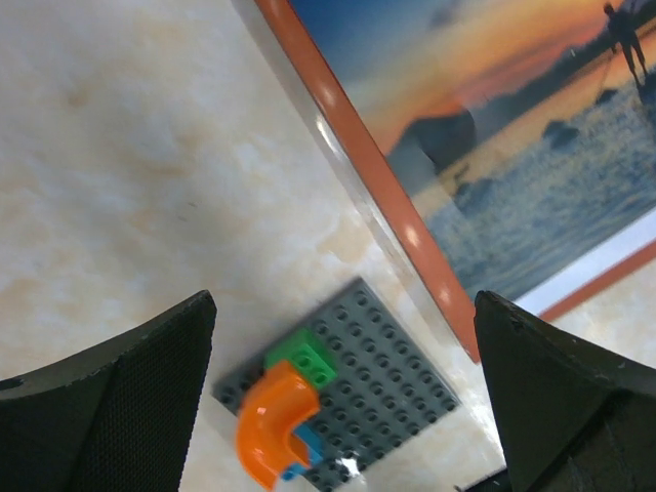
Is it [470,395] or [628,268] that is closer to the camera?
[628,268]

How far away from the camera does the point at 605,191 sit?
0.870 feet

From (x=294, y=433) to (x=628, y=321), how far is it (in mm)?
260

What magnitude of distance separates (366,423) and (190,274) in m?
0.16

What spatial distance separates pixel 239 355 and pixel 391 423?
12.1cm

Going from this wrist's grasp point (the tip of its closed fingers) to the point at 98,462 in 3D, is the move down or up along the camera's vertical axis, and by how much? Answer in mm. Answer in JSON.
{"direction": "down", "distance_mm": 20}

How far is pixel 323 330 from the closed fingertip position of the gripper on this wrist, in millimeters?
147

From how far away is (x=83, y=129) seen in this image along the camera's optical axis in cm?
24.6

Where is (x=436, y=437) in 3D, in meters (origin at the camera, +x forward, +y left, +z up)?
(0.342, -0.085, -0.149)

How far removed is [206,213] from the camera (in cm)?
26.7

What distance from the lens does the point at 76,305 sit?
0.913ft

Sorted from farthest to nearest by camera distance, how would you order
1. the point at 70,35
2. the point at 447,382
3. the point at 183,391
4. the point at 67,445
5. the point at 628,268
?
the point at 447,382, the point at 628,268, the point at 70,35, the point at 183,391, the point at 67,445

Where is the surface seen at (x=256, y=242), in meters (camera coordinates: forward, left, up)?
(0.276, 0.044, 0.002)

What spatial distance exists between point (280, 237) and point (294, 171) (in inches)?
1.64

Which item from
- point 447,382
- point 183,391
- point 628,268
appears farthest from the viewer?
point 447,382

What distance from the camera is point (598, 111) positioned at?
0.25 m

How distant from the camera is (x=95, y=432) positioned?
0.08 m

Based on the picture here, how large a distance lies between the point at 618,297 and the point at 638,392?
0.30 meters

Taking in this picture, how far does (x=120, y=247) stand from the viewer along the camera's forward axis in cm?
26.9

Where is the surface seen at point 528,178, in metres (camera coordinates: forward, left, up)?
(0.258, -0.119, 0.040)

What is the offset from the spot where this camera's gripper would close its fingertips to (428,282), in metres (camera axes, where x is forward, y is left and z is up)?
(0.117, -0.055, -0.003)

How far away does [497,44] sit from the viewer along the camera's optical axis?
246mm

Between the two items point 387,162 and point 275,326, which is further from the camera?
point 275,326

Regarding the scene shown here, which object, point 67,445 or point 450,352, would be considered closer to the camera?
point 67,445

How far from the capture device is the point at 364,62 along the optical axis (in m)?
0.24

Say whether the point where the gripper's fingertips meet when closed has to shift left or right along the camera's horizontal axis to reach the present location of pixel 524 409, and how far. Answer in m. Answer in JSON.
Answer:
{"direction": "right", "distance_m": 0.041}
